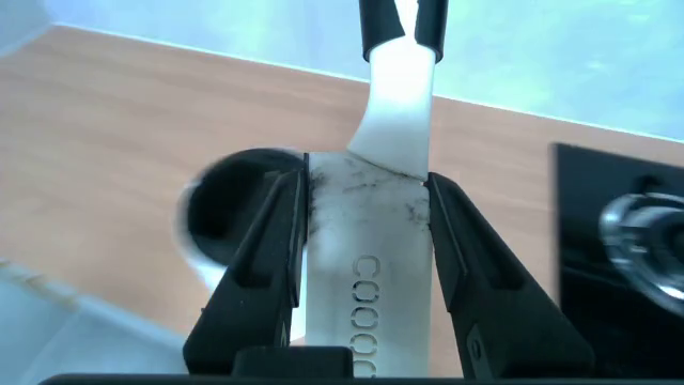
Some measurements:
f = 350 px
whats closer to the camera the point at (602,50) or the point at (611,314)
The point at (611,314).
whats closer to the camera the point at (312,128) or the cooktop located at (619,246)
The cooktop located at (619,246).
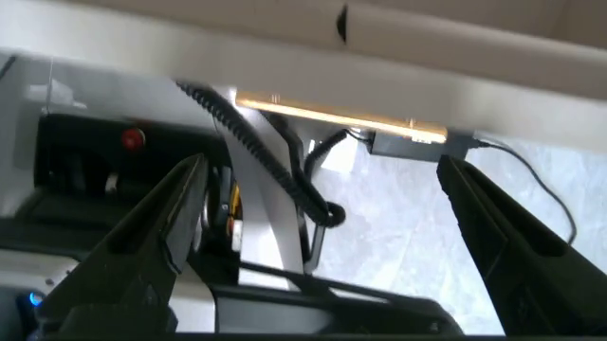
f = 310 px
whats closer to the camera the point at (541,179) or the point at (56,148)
The point at (56,148).
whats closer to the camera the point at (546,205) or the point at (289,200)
The point at (289,200).
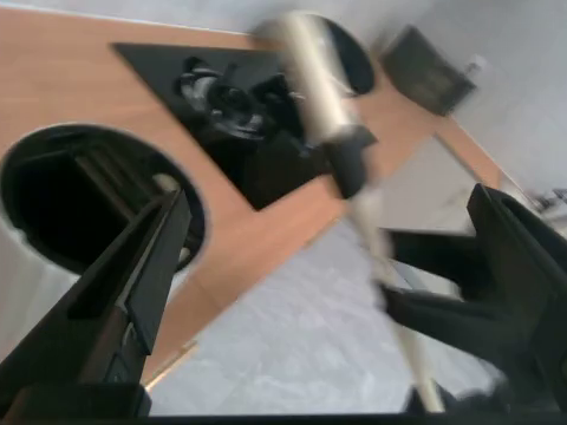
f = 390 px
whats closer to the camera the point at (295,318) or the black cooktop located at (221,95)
The black cooktop located at (221,95).
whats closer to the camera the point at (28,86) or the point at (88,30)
The point at (28,86).
